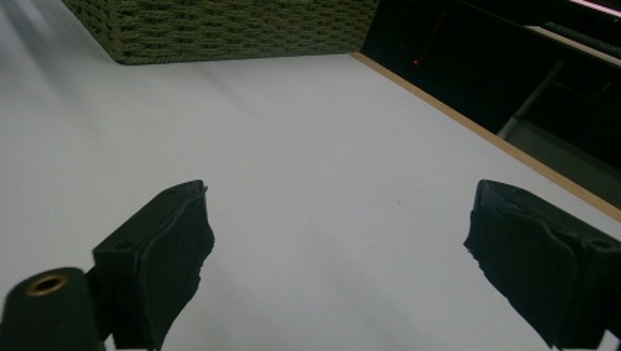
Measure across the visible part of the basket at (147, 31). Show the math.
Actual size ≈ 36.9 cm
Opposite edges: (91, 32), (365, 32)
Size in the image = 365 − 91 = 274 px
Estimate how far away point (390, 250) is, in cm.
21.5
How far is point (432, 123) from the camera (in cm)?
40.4
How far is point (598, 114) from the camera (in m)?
1.402
